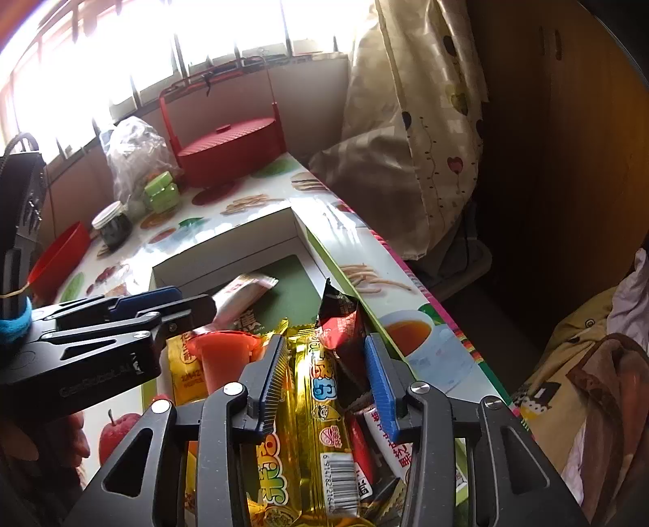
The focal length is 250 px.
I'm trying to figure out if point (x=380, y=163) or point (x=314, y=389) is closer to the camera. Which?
Comparing point (x=380, y=163) with point (x=314, y=389), the nearer to the camera is point (x=314, y=389).

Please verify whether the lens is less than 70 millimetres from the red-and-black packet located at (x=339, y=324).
no

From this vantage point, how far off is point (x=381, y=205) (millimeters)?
Relative to the camera, point (x=381, y=205) sits at a depth of 553 millimetres.

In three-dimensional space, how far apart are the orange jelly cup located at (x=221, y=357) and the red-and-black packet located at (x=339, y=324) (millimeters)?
distance from the orange jelly cup located at (x=221, y=357) to the red-and-black packet located at (x=339, y=324) is roughly 67 millimetres

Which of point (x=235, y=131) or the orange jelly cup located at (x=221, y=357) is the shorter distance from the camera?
Of point (x=235, y=131) and the orange jelly cup located at (x=221, y=357), the camera is closer to the orange jelly cup located at (x=221, y=357).

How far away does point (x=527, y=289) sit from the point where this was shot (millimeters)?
From the lens, point (x=527, y=289) is about 618 millimetres away.

